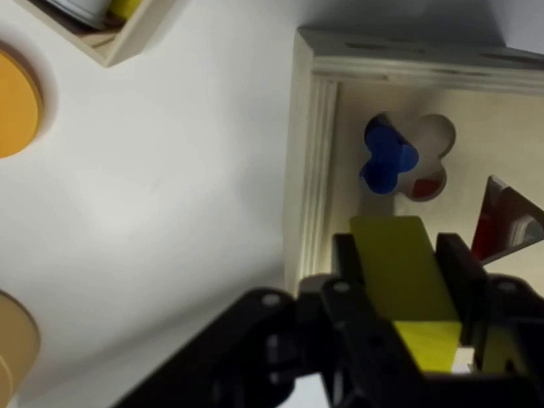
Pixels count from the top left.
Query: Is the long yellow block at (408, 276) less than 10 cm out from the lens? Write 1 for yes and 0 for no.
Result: 0
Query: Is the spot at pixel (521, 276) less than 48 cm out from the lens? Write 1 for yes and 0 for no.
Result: 1
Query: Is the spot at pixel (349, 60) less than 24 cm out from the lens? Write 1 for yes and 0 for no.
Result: 1
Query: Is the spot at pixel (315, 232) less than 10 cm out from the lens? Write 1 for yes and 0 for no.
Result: 0
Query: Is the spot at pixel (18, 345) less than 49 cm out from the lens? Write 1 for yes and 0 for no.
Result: 1
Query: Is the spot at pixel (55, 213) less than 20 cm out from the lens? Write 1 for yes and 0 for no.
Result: 0
